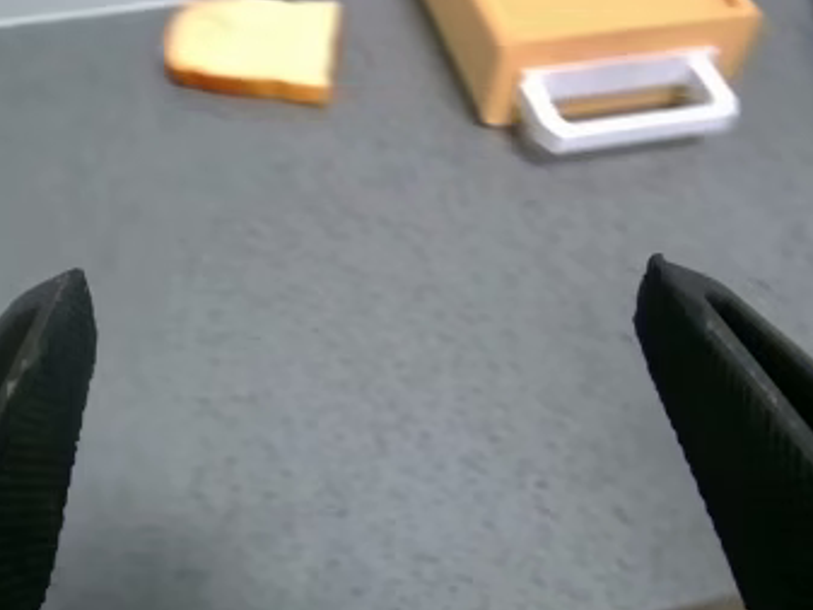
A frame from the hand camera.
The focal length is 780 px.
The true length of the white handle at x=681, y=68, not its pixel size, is 154 mm.
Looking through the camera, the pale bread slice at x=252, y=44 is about 605 mm away.
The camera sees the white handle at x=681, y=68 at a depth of 566 mm.
